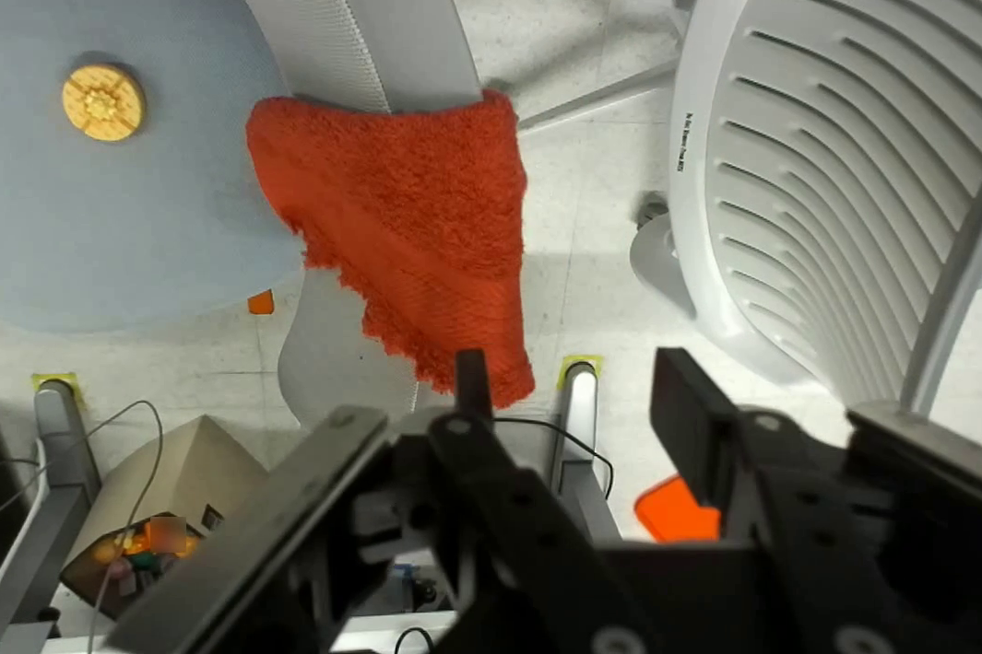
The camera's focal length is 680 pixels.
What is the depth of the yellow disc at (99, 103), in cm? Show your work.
Physical span ≈ 7.4 cm
Opposite edges: (63, 103), (144, 103)
Apparent span = 144 - 63 = 81 px
Distance = focal length * physical span / apparent span = 680 * 7.4 / 81 = 62.1 cm
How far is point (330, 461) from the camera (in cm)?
10.9
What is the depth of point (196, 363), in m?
1.34
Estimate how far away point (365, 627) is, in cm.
84.5
